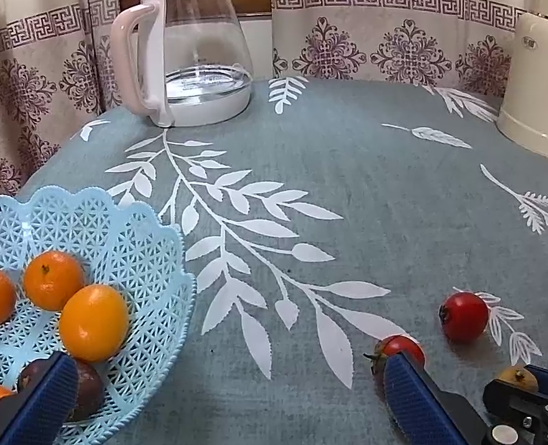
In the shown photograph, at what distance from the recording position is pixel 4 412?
0.214 ft

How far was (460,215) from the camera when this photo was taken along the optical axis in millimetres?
307

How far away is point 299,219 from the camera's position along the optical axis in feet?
0.985

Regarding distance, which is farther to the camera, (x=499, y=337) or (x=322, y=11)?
(x=322, y=11)

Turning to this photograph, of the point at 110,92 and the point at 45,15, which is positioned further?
the point at 110,92

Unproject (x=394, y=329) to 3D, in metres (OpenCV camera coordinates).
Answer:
(0.073, 0.062, 0.216)

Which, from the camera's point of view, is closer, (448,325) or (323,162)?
(448,325)

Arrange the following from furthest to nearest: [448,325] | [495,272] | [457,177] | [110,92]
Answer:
[110,92]
[457,177]
[495,272]
[448,325]

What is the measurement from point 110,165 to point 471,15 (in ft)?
2.217

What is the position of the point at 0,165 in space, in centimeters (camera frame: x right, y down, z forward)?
(-54.1, -12.6, 62.1)

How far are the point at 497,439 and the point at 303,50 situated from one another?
2.030 feet

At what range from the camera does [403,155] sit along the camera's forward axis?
0.384 m

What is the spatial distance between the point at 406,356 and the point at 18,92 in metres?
0.773

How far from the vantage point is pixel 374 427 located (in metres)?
0.164

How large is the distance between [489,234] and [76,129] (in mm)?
665

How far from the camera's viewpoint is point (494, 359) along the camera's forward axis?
193 millimetres

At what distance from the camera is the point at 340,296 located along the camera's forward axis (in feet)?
0.775

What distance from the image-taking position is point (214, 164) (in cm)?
36.8

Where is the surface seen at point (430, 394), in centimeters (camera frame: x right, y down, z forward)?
(4.2, 4.3, 8.6)

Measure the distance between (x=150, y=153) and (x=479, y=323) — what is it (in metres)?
0.341

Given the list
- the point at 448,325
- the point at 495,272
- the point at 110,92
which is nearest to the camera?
the point at 448,325

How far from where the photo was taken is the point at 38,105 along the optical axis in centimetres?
59.8

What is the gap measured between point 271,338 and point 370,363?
5.8 centimetres
